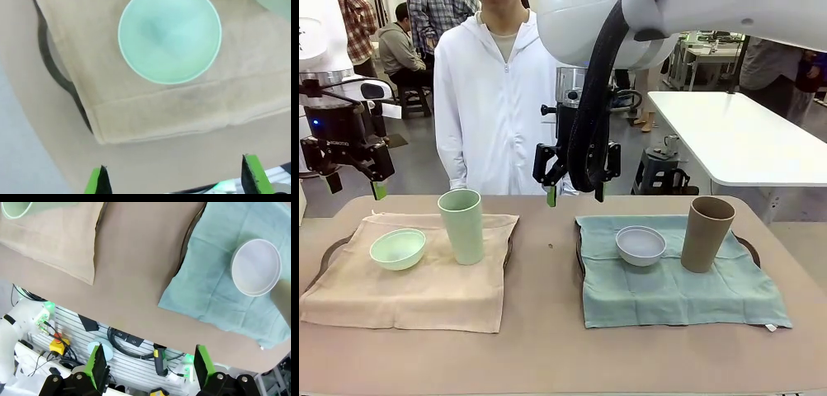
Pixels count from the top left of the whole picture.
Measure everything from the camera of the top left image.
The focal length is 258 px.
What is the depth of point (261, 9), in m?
0.324
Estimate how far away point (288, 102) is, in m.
0.389
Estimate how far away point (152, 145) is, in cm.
40.1
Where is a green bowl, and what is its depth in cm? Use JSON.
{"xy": [169, 34], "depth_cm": 30.9}
